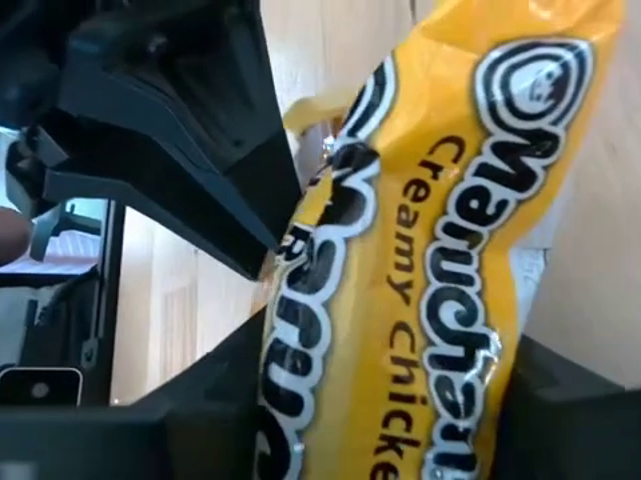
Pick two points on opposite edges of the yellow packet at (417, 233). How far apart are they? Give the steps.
True size ≈ 3.7 cm
Edges: (302, 200), (512, 261)
Apparent size = √((512 − 302)² + (261 − 200)²) = 219 px
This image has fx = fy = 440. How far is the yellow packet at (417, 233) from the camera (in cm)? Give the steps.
Depth = focal length × true size ÷ apparent size = 440 × 3.7 ÷ 219 = 7.4 cm
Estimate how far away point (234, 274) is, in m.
0.185
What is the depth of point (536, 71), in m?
0.066
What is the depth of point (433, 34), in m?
0.069
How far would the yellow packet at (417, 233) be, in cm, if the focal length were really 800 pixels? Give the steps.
Depth = focal length × true size ÷ apparent size = 800 × 3.7 ÷ 219 = 13.5 cm
